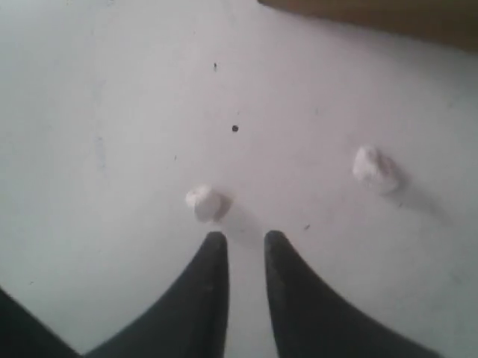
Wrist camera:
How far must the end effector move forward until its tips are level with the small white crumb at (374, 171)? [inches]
3.7

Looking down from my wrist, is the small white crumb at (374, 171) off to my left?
No

